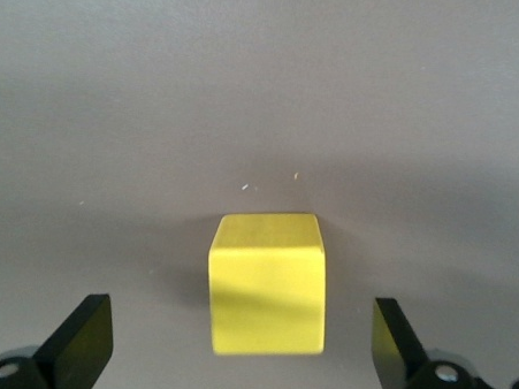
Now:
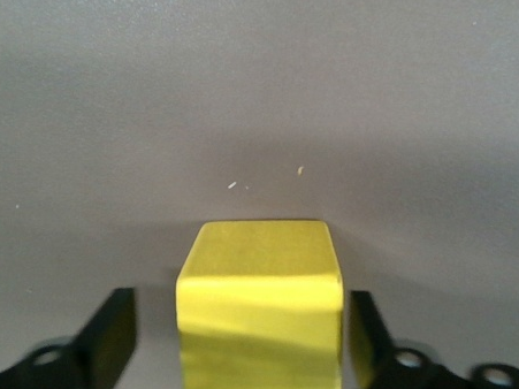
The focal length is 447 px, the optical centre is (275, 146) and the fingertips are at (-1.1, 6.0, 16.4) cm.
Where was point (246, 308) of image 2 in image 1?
[256, 270]
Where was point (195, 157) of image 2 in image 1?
[217, 165]
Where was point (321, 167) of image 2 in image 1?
[313, 174]
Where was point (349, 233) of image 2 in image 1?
[333, 223]
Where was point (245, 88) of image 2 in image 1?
[254, 114]
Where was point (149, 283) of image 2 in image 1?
[181, 261]
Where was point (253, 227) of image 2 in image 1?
[261, 217]
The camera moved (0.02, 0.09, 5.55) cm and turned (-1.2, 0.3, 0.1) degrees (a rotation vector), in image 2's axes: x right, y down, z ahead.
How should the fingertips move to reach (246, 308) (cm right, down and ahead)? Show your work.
Match in image 1: (256, 270)
Lens distortion: small
With the camera's turn undone = (256, 270) rotated by (1.2, -0.3, -0.1) degrees = (254, 260)
Disparity in y = 260 − 308 = -48 px
Pixels from centre = 260 − 146 = 114 px
Depth = (focal length × move down − pixels from centre × move ahead) / disparity = (447 × 0.09 − 114 × 5.55) / (-48) = (40.23 − 632.7) / (-48) = -592.47 / (-48) = 12.3 cm
Right of the camera = (x − centre x) × depth / focal length = (246 − 275) × 12.3 / 447 = -0.8 cm
Down from the camera = (y − centre y) × depth / focal length = (308 − 146) × 12.3 / 447 = 4.5 cm
Offset = (right, down, depth) − fingertips = (-0.8, 4.5, 12.3) − (-1.1, 6.0, 16.4) = (0.3, -1.5, -4.1) cm
Would closing now pinch that exact spot? no
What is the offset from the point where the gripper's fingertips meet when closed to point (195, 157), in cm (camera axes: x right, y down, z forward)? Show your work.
Match in image 1: (217, 165)
Lens distortion: small
With the camera's turn undone = (217, 165) rotated by (1.2, -0.3, -0.1) degrees = (215, 156)
Disparity in x = 215 − 195 = 20 px
Pixels from centre = 215 − 275 = -60 px
Depth = (focal length × move right − pixels from centre × move ahead) / disparity = (447 × 0.02 − (-60) × 5.55) / 20 = (8.94 − (-333)) / 20 = 341.94 / 20 = 17.1 cm
Right of the camera = (x − centre x) × depth / focal length = (195 − 275) × 17.1 / 447 = -3.1 cm
Down from the camera = (y − centre y) × depth / focal length = (157 − 146) × 17.1 / 447 = 0.4 cm
Offset = (right, down, depth) − fingertips = (-3.1, 0.4, 17.1) − (-1.1, 6.0, 16.4) = (-2.0, -5.6, 0.7) cm
Would closing now pinch that exact spot? no
